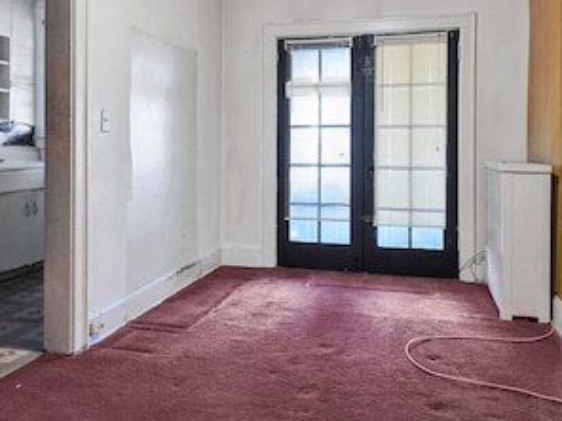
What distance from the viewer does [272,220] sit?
5.02 meters

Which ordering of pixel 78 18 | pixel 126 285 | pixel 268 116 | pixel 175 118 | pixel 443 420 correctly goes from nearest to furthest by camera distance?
1. pixel 443 420
2. pixel 78 18
3. pixel 126 285
4. pixel 175 118
5. pixel 268 116

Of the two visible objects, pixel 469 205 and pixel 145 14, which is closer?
pixel 145 14

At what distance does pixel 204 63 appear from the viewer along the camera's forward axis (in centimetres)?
456

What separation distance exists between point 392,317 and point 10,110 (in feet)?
13.4

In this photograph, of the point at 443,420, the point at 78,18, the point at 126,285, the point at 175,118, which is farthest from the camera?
the point at 175,118

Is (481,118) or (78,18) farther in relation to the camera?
(481,118)

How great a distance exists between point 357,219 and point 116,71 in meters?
2.51

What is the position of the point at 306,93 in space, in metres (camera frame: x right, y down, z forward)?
(0.22, -1.05, 4.91)

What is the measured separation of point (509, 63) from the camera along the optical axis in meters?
4.45

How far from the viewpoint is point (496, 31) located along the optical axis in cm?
445

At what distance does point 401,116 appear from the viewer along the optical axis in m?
4.73

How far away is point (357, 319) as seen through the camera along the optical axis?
359 cm

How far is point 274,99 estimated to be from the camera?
4.91m

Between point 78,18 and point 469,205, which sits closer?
point 78,18

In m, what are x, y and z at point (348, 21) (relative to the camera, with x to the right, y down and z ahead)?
(0.57, -1.62, 4.69)

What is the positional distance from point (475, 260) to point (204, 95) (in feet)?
8.61

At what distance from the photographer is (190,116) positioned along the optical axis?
4332 millimetres

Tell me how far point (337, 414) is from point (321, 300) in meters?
1.71

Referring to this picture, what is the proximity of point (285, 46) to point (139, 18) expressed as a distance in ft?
5.71

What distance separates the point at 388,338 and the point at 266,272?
1.81m

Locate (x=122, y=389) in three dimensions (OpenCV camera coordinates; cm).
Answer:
(-71, 79, 250)

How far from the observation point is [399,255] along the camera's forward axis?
4.83m
